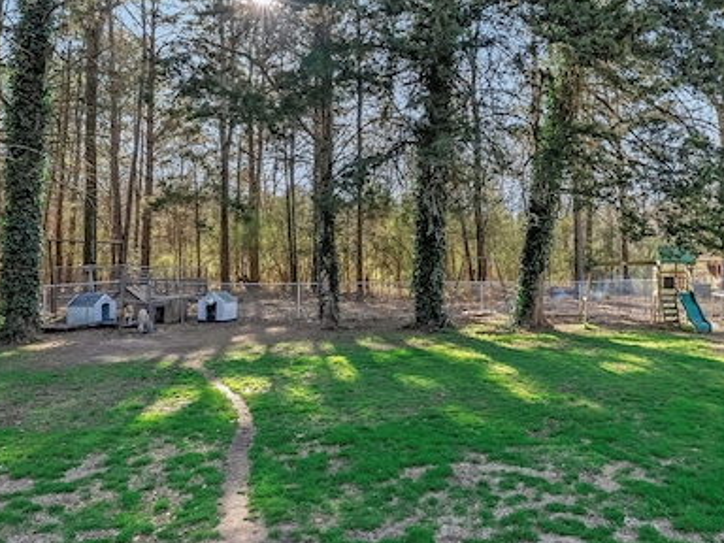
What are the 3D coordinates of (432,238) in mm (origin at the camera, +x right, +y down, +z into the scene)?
(1665, -757, 12430)

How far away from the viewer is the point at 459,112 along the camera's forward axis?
10.3m

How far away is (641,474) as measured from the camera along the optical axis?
4443mm

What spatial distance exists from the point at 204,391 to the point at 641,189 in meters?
8.63

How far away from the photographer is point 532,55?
1060 cm

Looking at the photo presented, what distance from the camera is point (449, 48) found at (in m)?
9.48

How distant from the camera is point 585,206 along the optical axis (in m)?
10.8

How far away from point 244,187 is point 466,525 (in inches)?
1014

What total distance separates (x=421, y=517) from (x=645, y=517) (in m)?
1.62

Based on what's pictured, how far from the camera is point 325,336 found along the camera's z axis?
503 inches

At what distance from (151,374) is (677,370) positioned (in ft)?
27.1

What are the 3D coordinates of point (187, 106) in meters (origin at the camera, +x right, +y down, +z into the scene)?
(-3.40, -3.35, 11.80)

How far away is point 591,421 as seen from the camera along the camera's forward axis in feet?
19.3

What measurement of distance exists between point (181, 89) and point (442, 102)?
5181mm

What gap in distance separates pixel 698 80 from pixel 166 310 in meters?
13.9

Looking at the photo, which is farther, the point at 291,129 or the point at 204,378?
the point at 291,129

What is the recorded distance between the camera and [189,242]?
112 feet

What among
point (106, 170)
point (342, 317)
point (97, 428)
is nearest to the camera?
point (97, 428)

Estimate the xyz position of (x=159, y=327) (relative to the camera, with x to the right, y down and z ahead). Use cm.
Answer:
(-501, 139, 1530)

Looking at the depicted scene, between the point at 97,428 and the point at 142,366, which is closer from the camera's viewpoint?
the point at 97,428

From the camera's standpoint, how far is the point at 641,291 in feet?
53.1

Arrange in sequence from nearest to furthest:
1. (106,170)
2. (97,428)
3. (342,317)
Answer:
1. (97,428)
2. (342,317)
3. (106,170)

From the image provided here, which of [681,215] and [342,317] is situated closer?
[681,215]
